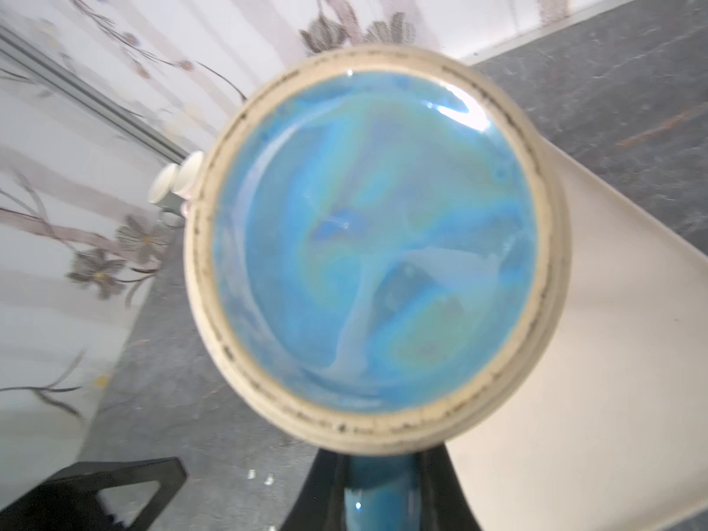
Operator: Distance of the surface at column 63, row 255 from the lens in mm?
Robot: 634mm
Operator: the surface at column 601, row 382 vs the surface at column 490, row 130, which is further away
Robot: the surface at column 601, row 382
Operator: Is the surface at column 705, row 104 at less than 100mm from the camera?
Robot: no
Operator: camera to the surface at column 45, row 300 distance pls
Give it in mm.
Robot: 613mm
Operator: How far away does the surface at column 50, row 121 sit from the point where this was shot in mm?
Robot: 631mm
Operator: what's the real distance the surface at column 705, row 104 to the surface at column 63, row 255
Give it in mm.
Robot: 953mm
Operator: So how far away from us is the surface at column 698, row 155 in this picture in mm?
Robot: 208mm
